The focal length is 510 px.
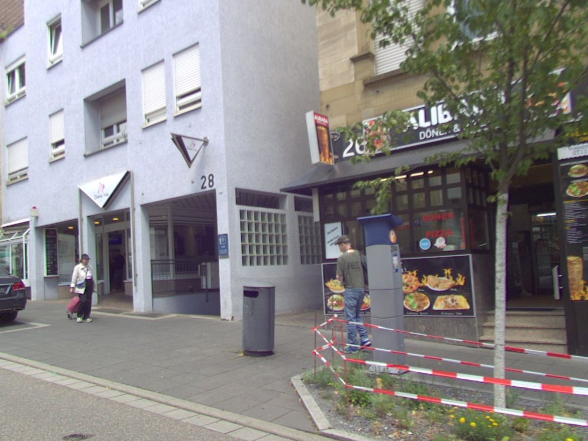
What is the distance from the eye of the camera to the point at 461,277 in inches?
321

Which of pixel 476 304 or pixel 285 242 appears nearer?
pixel 476 304

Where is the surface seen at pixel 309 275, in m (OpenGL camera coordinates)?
(0.36, -1.38, -13.30)

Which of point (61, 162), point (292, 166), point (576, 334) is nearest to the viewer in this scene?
point (576, 334)

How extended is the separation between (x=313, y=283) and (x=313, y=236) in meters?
1.20

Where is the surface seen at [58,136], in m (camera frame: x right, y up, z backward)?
(-7.38, 2.55, -15.50)

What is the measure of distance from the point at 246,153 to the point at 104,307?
20.8ft

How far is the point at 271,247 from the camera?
484 inches

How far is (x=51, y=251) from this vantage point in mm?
16450

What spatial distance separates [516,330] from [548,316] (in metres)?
0.47

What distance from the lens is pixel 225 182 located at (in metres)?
11.2

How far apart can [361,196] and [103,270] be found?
10231 mm

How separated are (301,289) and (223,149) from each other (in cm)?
405

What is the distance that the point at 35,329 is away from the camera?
34.2 ft

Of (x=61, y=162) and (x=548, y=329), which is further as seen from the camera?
(x=61, y=162)

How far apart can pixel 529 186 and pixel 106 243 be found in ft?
41.6

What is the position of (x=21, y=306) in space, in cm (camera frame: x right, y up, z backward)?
(-606, -185, -1079)

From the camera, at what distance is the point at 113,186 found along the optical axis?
13342 mm

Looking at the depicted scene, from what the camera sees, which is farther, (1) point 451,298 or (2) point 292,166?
(2) point 292,166

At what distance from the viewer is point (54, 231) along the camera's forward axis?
16663 millimetres

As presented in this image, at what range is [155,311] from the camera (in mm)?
13142

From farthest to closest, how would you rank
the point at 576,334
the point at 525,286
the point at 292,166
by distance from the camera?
the point at 292,166 → the point at 525,286 → the point at 576,334

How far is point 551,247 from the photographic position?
11888mm
